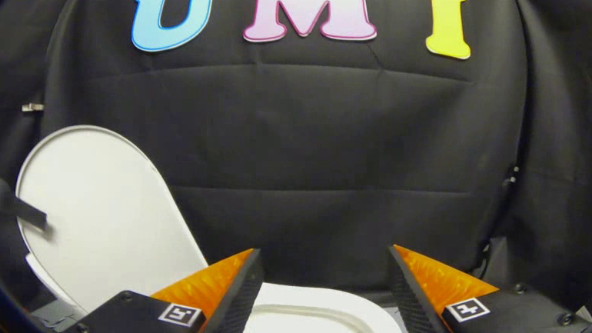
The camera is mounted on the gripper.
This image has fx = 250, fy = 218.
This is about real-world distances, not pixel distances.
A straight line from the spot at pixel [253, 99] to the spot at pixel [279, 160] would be 20.1 centimeters long.
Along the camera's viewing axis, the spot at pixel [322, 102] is 63.9 centimeters out.
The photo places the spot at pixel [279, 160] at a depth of 68.6 centimeters.
